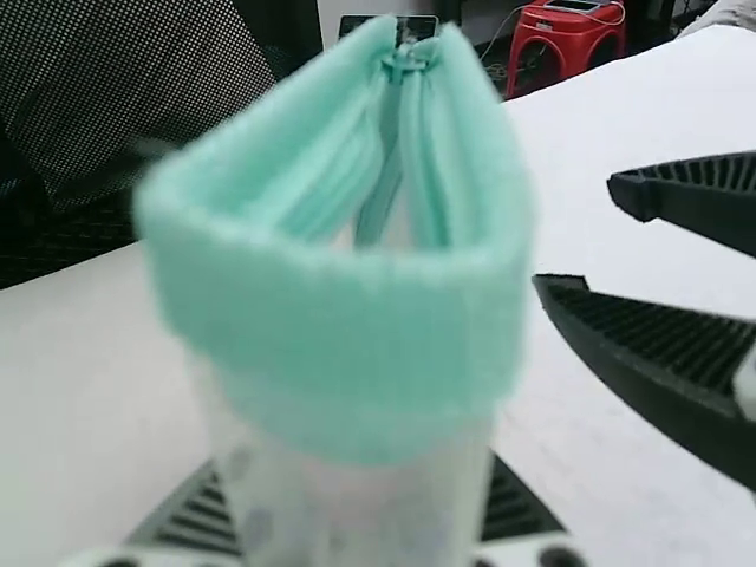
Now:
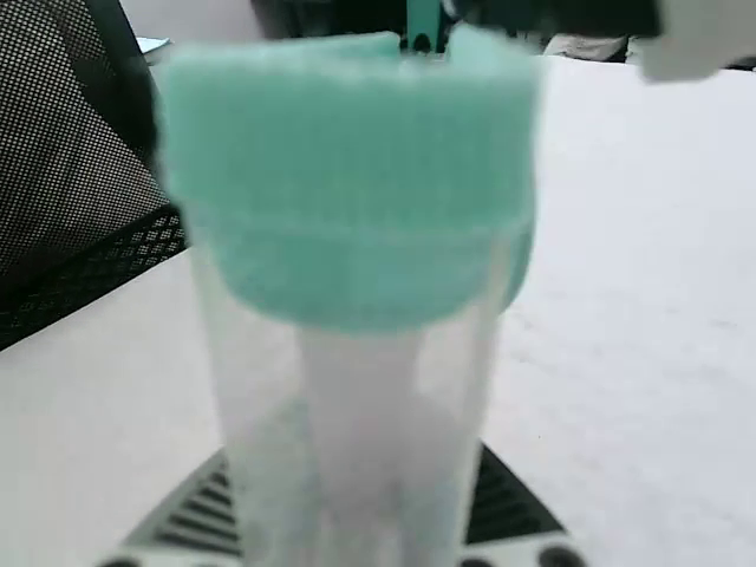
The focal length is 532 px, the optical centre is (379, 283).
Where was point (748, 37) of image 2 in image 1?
out of view
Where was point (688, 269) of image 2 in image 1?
out of view
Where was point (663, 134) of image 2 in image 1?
out of view
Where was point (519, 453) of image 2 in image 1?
[664, 479]
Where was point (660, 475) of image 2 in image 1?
out of view
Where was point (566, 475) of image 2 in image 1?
[711, 514]
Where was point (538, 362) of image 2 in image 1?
hidden
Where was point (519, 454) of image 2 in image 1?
[664, 480]
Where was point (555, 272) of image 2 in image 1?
[729, 299]
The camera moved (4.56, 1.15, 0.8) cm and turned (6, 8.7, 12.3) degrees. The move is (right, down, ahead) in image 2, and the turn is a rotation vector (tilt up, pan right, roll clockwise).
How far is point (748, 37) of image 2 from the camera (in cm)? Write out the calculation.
Same point in image 1: out of view, so can't triangulate
Estimated depth ≈ 7.5 cm
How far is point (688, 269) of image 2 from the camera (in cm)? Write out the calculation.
Same point in image 1: out of view, so can't triangulate
Estimated depth ≈ 30.2 cm
